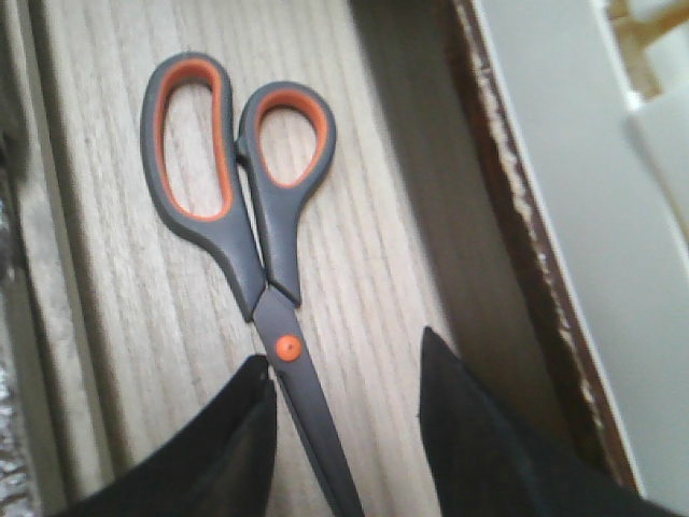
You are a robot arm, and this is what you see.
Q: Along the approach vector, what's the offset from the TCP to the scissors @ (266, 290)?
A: 8.5 centimeters
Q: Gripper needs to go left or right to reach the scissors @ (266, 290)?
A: Left
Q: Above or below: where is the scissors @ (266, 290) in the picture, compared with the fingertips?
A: Above
